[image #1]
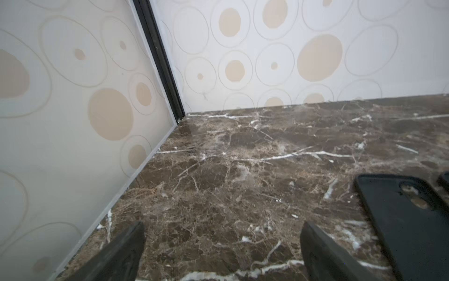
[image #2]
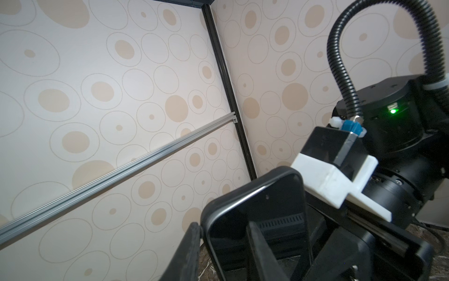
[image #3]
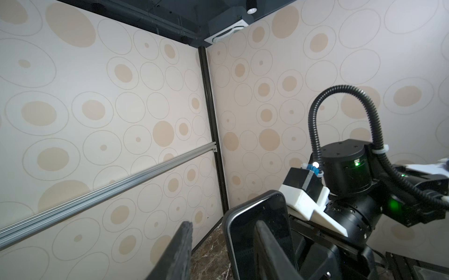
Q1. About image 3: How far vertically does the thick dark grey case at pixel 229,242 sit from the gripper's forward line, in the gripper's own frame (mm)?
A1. down: 50

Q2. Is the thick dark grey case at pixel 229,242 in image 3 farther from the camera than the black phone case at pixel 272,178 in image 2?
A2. Yes

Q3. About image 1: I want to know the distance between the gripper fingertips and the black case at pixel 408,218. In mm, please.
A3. 222

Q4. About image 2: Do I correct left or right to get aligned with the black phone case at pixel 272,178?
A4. right

